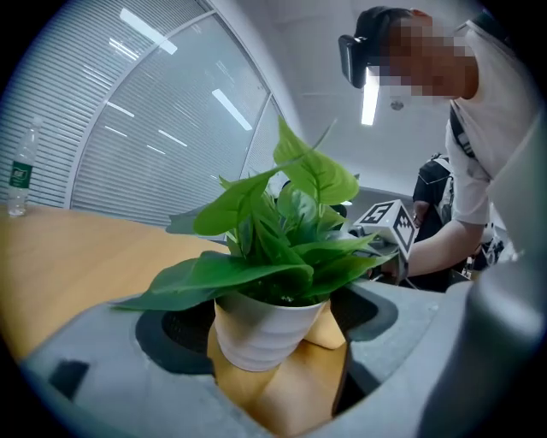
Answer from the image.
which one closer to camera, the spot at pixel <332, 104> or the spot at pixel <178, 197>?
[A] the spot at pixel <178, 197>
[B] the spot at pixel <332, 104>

[A]

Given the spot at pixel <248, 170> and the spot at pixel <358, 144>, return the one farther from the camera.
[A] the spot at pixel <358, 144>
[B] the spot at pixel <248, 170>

[A]

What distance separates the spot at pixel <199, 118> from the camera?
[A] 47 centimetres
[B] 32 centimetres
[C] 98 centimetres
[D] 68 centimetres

[D]

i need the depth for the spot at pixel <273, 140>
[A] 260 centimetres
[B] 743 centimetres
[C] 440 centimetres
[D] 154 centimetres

[D]

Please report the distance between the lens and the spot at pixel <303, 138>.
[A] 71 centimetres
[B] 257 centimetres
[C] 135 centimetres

[B]

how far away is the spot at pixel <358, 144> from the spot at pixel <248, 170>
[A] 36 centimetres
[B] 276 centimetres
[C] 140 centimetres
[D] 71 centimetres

[B]

